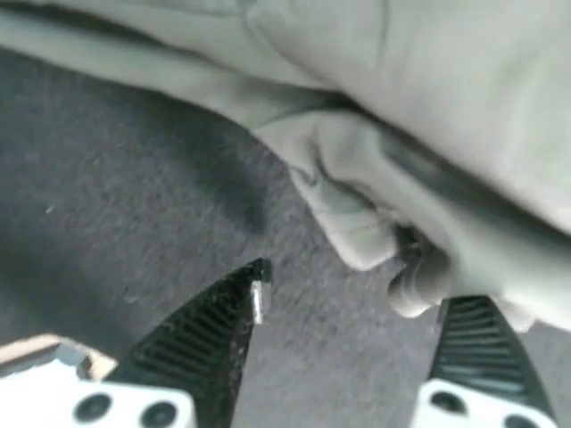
Tell me the distance from the camera to point (302,301).
(A) 0.066 metres
(B) 0.100 metres
(C) 0.043 metres
(D) 0.151 metres
Answer: D
quick q: point (103,161) under 0.2 metres from the cam?
(A) Yes
(B) No
Answer: A
What is the depth value of point (352,346)?
(A) 0.095 metres
(B) 0.160 metres
(C) 0.268 metres
(D) 0.450 metres
Answer: B
